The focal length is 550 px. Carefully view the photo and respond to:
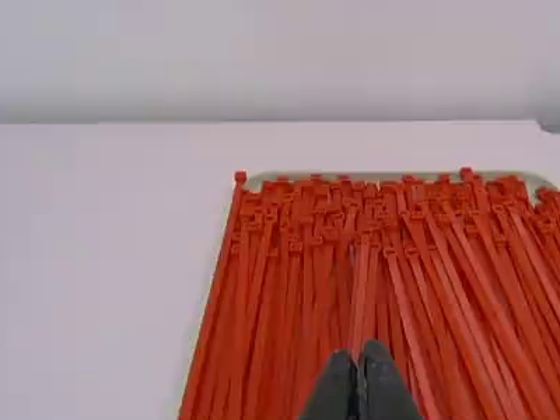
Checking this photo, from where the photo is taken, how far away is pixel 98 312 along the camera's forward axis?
1.198ft

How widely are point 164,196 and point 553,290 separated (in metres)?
0.30

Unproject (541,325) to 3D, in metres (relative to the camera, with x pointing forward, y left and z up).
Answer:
(0.314, -0.156, -0.070)

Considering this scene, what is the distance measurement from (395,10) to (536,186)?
0.719ft

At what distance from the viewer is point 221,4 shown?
1.730 ft

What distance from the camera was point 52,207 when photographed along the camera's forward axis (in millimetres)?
460

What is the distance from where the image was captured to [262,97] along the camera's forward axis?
0.58 m

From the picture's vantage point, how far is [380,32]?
20.78 inches

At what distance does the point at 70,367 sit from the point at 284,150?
0.860ft

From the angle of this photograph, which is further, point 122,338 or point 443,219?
point 443,219

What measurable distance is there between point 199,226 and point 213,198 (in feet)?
0.12

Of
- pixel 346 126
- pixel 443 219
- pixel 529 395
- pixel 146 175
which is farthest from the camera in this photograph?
pixel 346 126

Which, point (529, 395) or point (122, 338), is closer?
point (529, 395)

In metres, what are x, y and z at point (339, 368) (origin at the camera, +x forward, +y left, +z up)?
(0.084, -0.009, -0.024)

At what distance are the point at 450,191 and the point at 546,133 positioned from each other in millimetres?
166

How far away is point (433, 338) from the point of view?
0.31 meters

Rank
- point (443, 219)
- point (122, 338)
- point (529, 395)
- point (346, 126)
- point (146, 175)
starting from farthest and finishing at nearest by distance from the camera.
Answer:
point (346, 126) > point (146, 175) > point (443, 219) > point (122, 338) > point (529, 395)

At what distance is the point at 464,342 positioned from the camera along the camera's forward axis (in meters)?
0.30

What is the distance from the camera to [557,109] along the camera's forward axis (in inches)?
21.86

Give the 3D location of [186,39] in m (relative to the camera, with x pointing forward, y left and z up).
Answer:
(0.549, 0.091, 0.169)

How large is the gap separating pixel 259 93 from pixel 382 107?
5.15 inches

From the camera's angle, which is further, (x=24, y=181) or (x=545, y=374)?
(x=24, y=181)

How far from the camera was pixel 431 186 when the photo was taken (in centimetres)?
43.7
